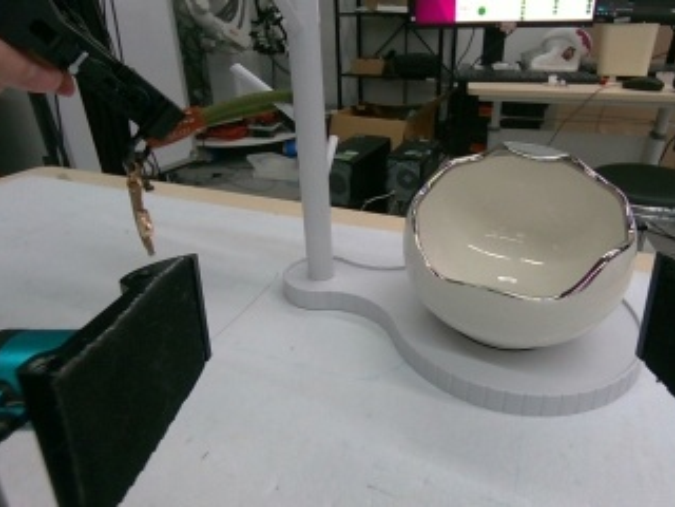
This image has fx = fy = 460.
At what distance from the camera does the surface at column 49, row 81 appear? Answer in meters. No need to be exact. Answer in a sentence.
Relative to the camera, the surface at column 49, row 81 sits at a depth of 0.25 meters.
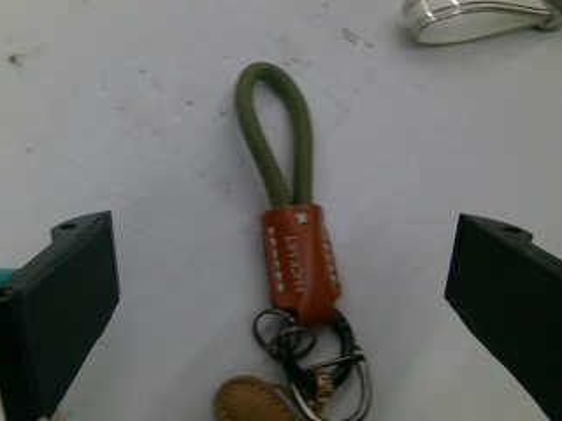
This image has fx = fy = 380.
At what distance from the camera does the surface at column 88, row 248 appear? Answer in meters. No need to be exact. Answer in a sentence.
Relative to the camera, the surface at column 88, row 248 sits at a depth of 0.08 meters.
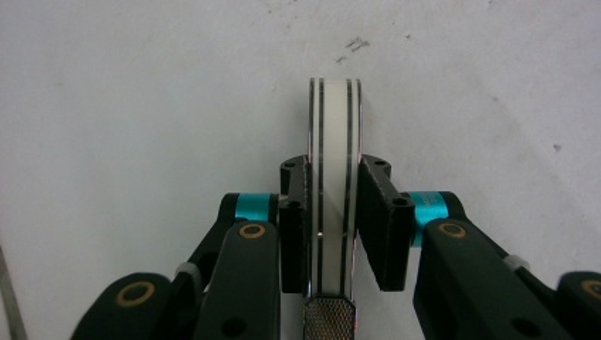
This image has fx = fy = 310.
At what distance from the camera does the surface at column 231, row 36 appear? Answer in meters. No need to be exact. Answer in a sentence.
Relative to the camera, the surface at column 231, row 36 sits at a depth of 0.13 meters.
